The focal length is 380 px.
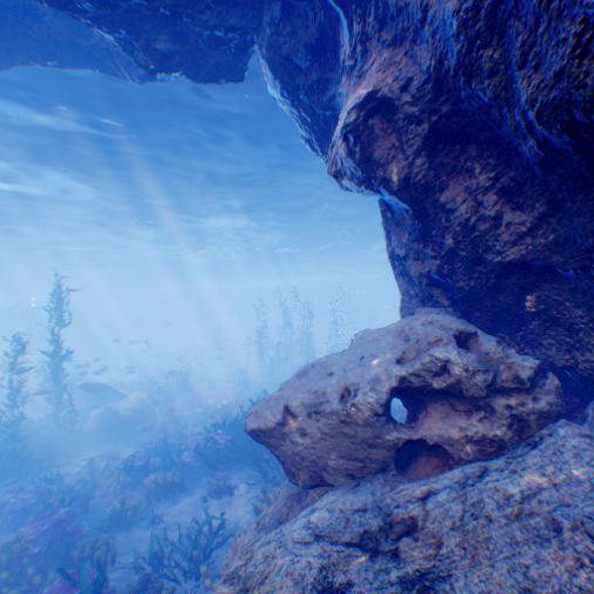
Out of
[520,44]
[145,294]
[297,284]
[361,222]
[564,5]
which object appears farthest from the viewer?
[145,294]

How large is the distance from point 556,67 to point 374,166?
2.43 meters

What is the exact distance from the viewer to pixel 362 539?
336 centimetres

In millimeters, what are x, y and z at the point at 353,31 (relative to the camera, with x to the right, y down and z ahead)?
(697, -3121, 4706)

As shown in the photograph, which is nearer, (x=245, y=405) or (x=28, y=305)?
(x=245, y=405)

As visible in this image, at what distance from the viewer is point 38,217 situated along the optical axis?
81.6 ft

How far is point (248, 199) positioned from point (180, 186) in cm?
383

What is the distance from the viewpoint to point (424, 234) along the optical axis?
4.84 m

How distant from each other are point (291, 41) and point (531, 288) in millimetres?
4799

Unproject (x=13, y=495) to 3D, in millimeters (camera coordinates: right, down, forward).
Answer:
(-8626, 6151, 11833)

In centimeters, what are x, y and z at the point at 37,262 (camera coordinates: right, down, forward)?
(-2535, -309, 3985)

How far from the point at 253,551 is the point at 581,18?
476 cm

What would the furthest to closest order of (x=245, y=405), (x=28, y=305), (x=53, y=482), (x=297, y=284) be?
1. (x=297, y=284)
2. (x=28, y=305)
3. (x=245, y=405)
4. (x=53, y=482)

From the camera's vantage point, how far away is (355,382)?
15.6 ft

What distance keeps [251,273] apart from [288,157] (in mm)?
36153

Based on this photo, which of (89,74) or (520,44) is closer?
(520,44)

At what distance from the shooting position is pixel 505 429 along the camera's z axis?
386cm

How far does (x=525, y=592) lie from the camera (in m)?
2.45

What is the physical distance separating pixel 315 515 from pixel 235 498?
7950 millimetres

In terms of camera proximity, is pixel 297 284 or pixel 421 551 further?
pixel 297 284

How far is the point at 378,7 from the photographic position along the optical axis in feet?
13.7

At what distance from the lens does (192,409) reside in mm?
22107

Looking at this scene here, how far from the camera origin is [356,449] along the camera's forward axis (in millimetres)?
4610
